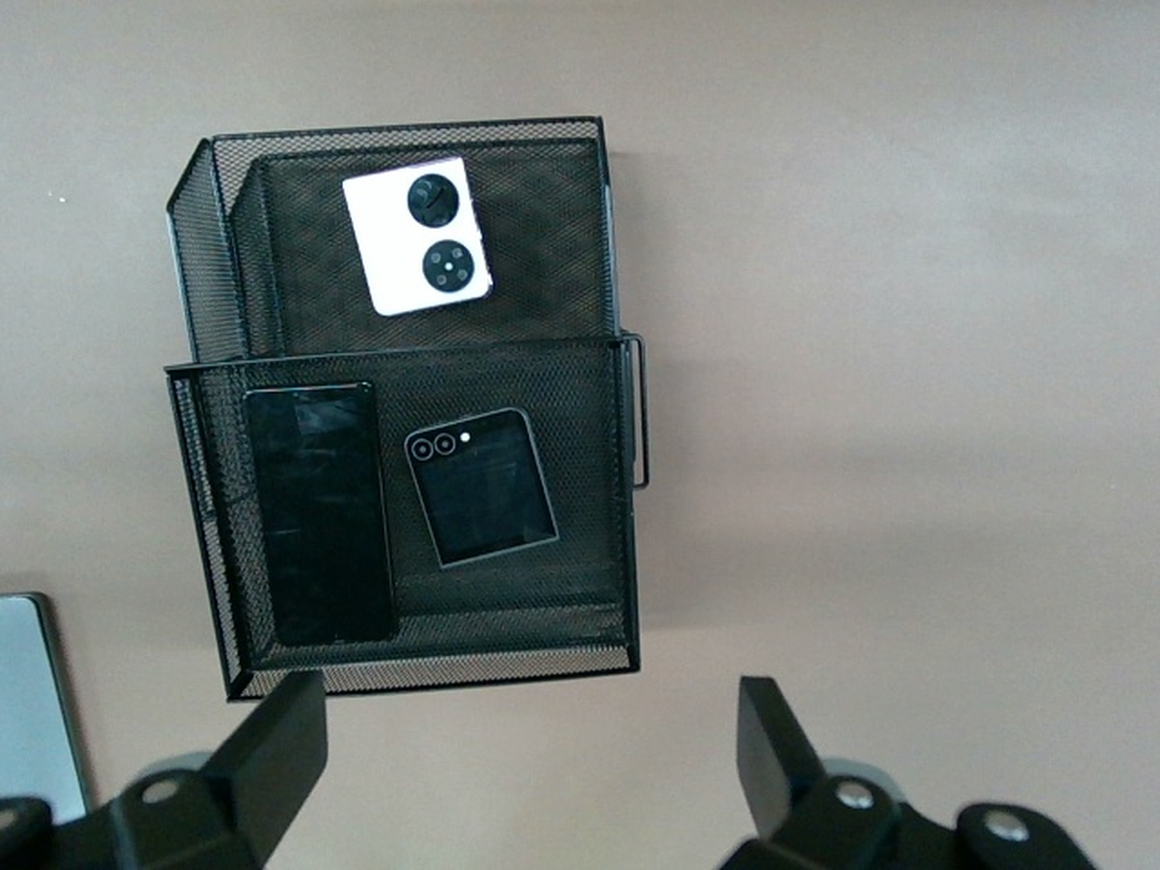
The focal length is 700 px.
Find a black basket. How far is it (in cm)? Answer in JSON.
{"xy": [541, 611], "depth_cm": 50.3}
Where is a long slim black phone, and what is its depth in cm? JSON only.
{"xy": [312, 434], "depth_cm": 39.6}
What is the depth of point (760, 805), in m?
0.129
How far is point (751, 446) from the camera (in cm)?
54.9
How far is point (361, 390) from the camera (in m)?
0.393
